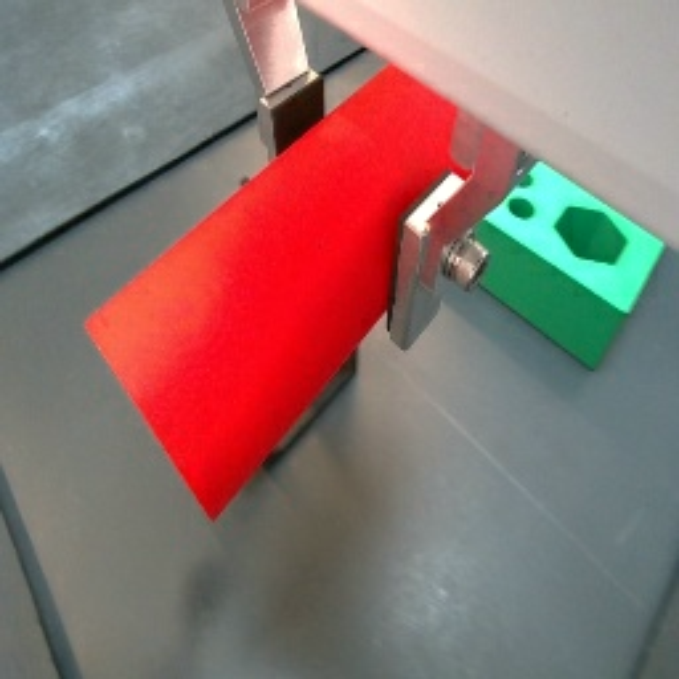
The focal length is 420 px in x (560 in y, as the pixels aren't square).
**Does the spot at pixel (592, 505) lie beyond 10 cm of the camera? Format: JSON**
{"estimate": true}

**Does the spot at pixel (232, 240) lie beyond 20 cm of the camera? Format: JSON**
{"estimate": false}

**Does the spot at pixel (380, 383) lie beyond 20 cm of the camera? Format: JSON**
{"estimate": true}

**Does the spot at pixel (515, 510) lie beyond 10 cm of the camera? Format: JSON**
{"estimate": true}

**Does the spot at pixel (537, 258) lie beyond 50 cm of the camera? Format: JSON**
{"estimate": false}

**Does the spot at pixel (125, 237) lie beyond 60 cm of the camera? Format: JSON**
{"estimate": false}

